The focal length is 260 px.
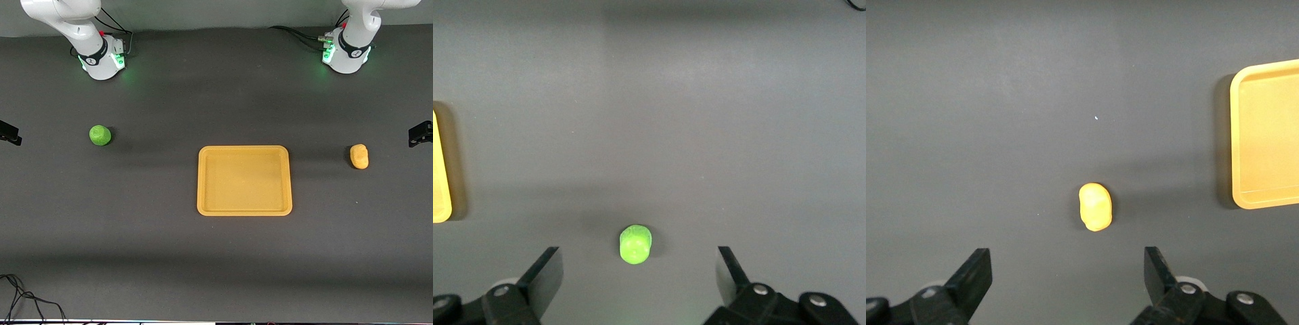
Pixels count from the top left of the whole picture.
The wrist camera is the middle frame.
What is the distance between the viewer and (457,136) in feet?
1.812

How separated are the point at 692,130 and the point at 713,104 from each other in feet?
0.221

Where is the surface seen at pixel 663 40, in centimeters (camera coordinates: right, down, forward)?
(2.4, -24.1, 51.3)

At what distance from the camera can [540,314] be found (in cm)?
12.3

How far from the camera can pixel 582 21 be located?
0.506 metres

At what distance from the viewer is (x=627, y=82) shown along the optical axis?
1.736ft

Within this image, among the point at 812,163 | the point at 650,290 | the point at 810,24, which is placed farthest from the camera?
the point at 650,290

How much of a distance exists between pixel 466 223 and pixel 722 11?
0.713 meters

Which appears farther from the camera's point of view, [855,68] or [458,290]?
[458,290]

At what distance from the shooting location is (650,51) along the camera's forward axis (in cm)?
51.7

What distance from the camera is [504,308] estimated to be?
0.096 meters

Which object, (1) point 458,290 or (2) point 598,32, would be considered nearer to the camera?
(2) point 598,32

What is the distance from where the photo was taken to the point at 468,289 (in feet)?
2.054

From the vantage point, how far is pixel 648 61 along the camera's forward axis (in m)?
0.521

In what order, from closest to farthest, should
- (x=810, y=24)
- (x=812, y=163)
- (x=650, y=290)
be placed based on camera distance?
(x=810, y=24)
(x=812, y=163)
(x=650, y=290)

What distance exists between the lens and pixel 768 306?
3.71 inches

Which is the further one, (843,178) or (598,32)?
(843,178)

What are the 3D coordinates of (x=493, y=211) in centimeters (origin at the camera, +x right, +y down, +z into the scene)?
(-35.7, 10.7, 58.6)

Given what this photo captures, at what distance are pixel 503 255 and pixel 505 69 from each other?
0.418 m

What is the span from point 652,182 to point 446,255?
51.6 cm

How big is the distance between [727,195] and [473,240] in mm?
589

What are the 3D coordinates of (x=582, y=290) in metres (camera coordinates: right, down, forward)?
(-0.164, 0.304, 0.626)

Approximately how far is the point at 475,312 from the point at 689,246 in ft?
1.771
